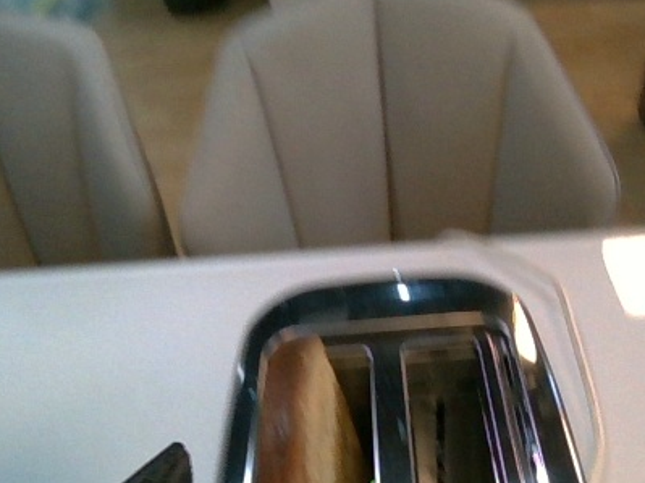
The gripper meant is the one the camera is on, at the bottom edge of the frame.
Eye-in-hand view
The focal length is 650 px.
### Where along the depth axis is the bread, counting from the camera? Answer in a sentence.
Looking through the camera, the bread is about 23.5 cm away.

### State whether the bread appears left or right of the gripper. Answer in a sentence.
In the photo, the bread is found to the left of the gripper.

